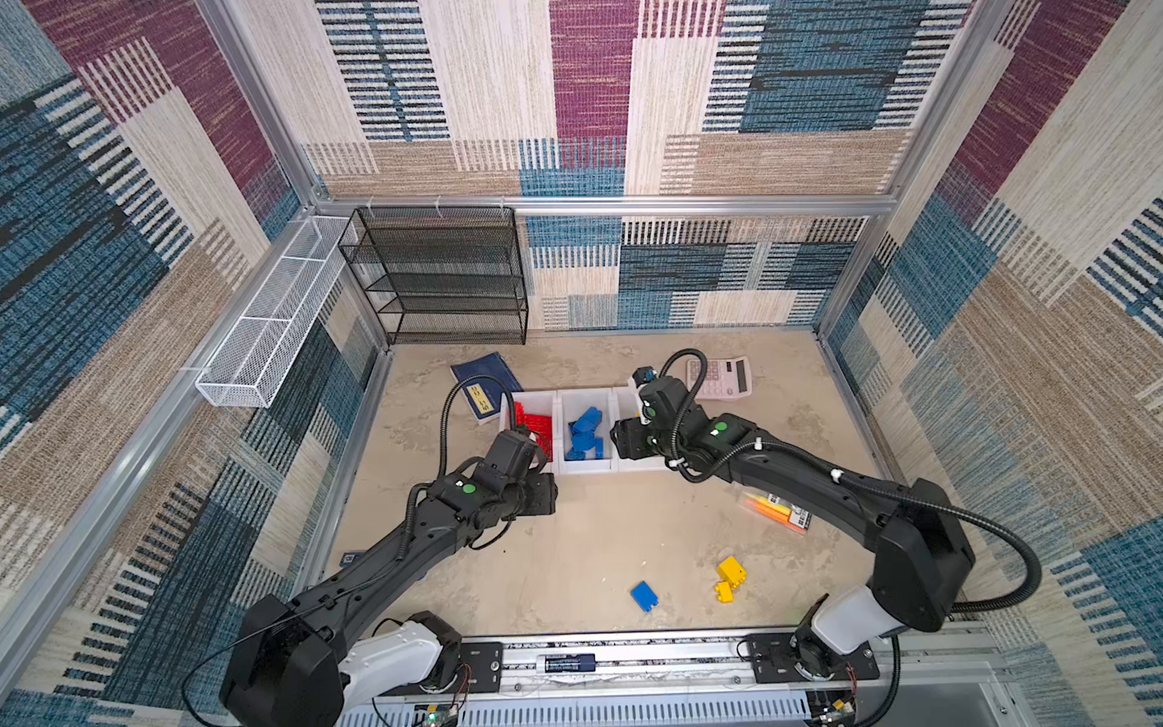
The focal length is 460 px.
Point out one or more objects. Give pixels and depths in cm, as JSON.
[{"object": "white wire mesh basket", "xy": [246, 369], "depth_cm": 71.0}, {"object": "black wire shelf rack", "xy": [432, 274], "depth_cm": 111.4}, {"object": "yellow lego large brick", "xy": [735, 574], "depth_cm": 81.5}]
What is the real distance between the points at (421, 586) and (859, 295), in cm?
115.5
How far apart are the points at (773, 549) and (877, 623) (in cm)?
32.7
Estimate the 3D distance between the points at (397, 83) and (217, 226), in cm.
37.3
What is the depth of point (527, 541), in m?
0.88
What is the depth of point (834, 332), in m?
1.22
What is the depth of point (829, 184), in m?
0.96
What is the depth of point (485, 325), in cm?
124.5
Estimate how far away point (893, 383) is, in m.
1.00
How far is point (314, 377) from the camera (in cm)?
96.4
